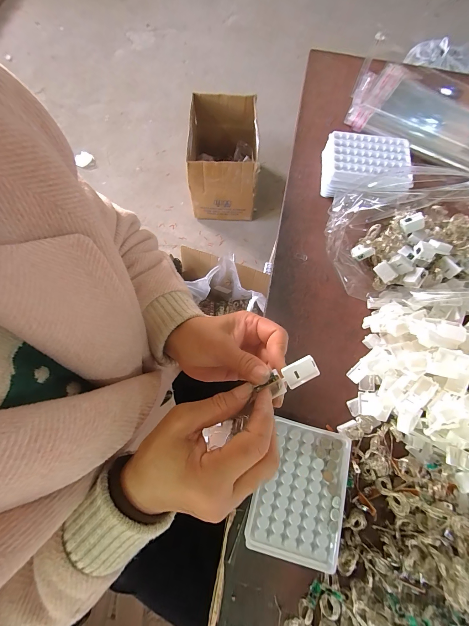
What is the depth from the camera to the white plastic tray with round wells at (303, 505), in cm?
30.2
